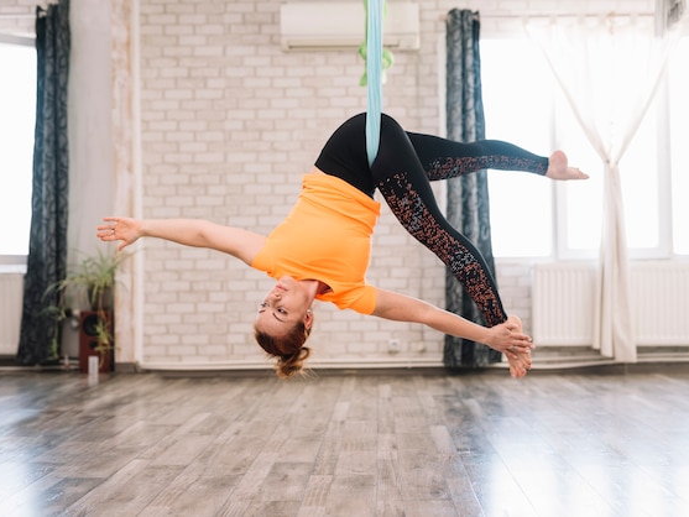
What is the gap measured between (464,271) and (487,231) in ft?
10.6

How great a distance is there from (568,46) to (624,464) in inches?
155

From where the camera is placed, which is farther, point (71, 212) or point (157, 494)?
point (71, 212)

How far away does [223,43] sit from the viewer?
243 inches

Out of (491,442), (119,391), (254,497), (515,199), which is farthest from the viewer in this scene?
(515,199)

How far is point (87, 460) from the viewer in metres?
3.27

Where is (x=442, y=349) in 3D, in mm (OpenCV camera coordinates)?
(803, 747, 6063)

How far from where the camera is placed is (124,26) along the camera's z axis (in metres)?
6.10

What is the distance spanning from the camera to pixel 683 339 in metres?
5.92

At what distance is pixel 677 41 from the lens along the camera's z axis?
5.95m

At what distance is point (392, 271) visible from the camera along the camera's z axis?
20.0ft

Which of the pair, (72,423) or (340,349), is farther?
(340,349)

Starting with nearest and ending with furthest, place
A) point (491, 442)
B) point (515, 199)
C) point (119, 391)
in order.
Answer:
1. point (491, 442)
2. point (119, 391)
3. point (515, 199)

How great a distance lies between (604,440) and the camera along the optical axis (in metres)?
3.53

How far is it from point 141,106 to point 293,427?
3.42 metres

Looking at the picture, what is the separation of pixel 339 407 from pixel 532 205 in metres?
2.65

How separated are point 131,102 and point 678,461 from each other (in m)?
4.89

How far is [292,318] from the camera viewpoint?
2.84 m

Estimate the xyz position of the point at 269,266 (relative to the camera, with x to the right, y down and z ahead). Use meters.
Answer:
(-0.28, 0.03, 2.79)

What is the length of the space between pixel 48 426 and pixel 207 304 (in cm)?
224

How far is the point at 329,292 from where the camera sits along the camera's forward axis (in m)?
2.86

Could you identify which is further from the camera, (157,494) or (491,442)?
(491,442)

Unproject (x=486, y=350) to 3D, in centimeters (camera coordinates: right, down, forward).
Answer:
(114, 74, 589)
